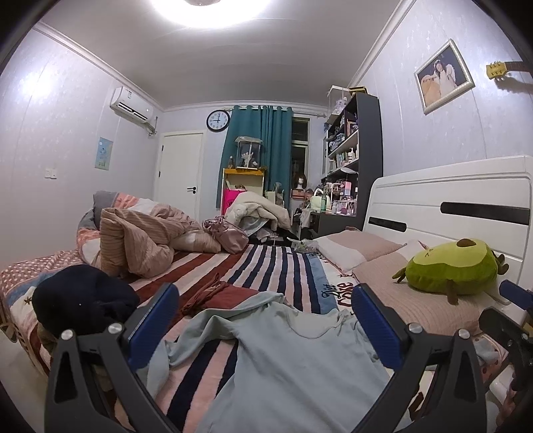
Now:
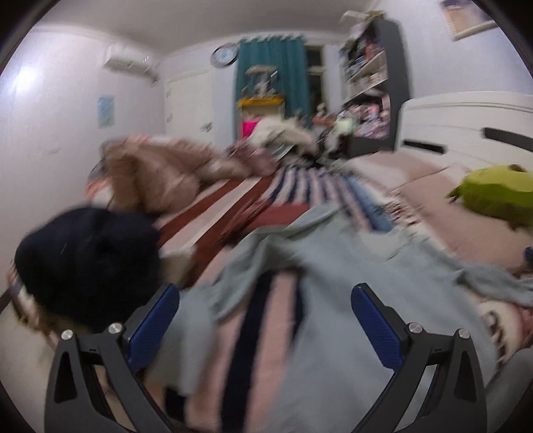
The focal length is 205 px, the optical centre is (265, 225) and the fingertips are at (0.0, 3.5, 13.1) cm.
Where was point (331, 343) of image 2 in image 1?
[246, 392]
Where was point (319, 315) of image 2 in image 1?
[243, 373]
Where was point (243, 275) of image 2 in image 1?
[194, 340]
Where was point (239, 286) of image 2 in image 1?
[190, 347]
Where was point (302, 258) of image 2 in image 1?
[237, 333]
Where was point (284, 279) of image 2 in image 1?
[227, 345]
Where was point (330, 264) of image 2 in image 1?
[259, 340]
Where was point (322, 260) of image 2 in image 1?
[253, 336]
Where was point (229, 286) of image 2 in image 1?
[183, 345]
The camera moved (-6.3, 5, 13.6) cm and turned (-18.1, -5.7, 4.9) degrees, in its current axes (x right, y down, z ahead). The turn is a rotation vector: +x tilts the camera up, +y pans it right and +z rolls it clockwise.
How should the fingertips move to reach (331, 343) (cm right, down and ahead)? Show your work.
Match in image 1: (246, 392)
Lens distortion: too large to triangulate
Depth ≈ 21.6 cm
Right of the camera ≈ 8.3 cm
Down from the camera ≈ 14.9 cm
From the fingertips = (right, down, depth) - fingertips = (8.3, 14.9, 21.6) - (0.0, 3.5, 13.1) = (8.3, 11.4, 8.5) cm
Is that point where the fingertips would close? no
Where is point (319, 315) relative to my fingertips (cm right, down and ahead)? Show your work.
Match in image 1: (243, 373)
Lens distortion: too large to triangulate
Depth ≈ 25.6 cm
Right of the camera ≈ 7.5 cm
Down from the camera ≈ 12.5 cm
From the fingertips = (right, down, depth) - fingertips = (7.5, 12.5, 25.6) - (0.0, 3.5, 13.1) = (7.5, 9.0, 12.5) cm
Is that point where the fingertips would close? no
